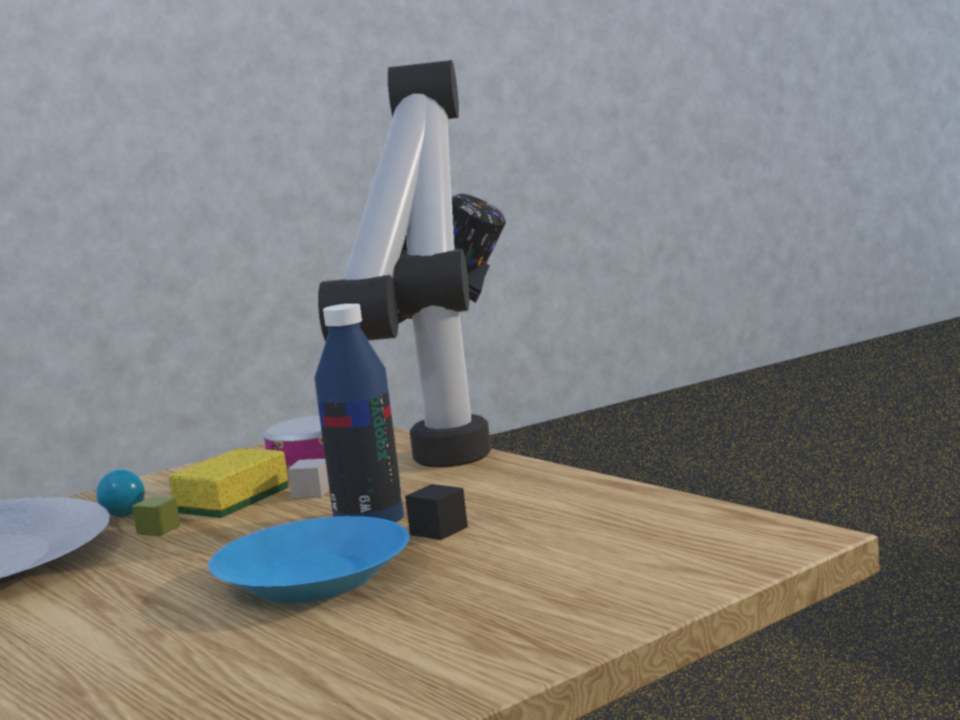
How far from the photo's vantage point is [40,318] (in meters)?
3.676

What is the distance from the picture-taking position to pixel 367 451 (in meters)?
1.109

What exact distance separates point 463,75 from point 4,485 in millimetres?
1842

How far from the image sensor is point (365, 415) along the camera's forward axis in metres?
1.104

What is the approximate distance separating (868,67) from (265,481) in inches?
172.05

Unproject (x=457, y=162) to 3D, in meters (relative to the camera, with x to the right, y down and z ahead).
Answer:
(-0.071, -0.624, 4.265)

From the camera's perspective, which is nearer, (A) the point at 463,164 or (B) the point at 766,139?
(A) the point at 463,164

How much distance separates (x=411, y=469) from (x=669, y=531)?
0.331m

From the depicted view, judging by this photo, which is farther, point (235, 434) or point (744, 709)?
point (235, 434)

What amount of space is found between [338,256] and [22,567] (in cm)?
302.7

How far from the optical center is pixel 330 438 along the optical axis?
1.113 m

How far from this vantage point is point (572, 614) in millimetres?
895

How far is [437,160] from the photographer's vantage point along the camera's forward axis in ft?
4.295

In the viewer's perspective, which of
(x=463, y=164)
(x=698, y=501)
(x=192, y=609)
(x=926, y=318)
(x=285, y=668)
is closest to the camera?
(x=285, y=668)

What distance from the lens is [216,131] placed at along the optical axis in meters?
3.862

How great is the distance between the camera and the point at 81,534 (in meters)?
1.150

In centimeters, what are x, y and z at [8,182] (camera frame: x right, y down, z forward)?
(-125.6, -47.3, 359.4)
